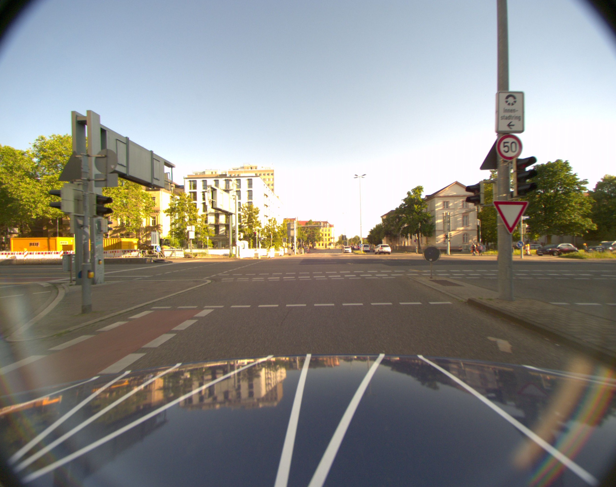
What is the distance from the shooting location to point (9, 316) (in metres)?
5.70

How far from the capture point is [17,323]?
514cm

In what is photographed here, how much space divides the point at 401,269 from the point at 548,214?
44.8 metres

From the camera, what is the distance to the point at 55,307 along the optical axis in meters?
6.40

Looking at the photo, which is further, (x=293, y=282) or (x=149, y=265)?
(x=149, y=265)

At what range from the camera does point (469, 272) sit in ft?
38.6

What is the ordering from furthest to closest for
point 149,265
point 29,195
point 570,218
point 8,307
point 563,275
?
point 570,218, point 29,195, point 149,265, point 563,275, point 8,307

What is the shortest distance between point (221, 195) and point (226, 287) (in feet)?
47.4

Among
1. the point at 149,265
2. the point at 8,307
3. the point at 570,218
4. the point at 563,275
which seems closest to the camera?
the point at 8,307

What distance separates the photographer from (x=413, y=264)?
16.4 meters

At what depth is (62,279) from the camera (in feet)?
38.8

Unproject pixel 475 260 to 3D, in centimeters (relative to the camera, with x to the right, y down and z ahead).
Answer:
(1472, 133, 1917)

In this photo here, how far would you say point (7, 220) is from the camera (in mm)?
39112

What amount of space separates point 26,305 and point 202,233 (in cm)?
3834

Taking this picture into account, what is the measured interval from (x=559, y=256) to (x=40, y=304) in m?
35.3

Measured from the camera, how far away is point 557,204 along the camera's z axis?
121ft

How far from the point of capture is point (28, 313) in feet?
19.5

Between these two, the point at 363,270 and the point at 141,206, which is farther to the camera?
the point at 141,206

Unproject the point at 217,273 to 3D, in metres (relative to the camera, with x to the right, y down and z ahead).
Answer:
(-5.55, 1.64, 13.04)

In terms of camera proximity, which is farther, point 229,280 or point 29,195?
point 29,195

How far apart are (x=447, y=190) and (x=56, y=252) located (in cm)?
6717

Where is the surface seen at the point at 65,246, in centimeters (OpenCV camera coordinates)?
(-3049, 9, 2708)

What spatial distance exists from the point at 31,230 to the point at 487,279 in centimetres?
8173
